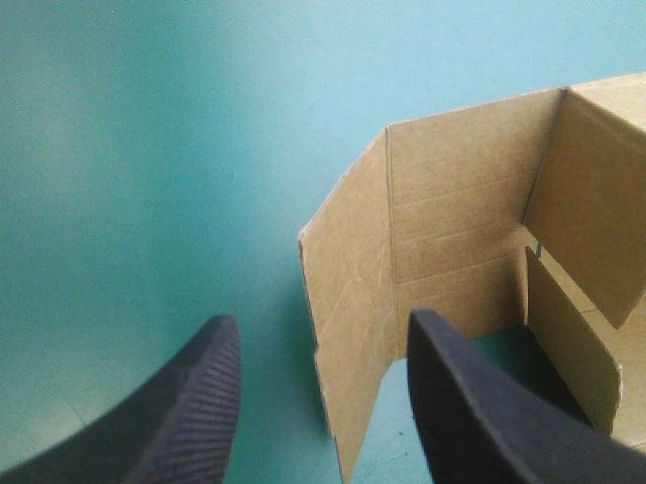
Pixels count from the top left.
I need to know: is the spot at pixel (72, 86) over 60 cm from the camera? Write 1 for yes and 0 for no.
0
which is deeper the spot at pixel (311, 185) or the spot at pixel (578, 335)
spot at pixel (311, 185)
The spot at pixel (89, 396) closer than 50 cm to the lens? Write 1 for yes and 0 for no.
1
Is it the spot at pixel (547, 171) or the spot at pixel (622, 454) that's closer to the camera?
spot at pixel (622, 454)
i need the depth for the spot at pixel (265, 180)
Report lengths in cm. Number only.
37.7
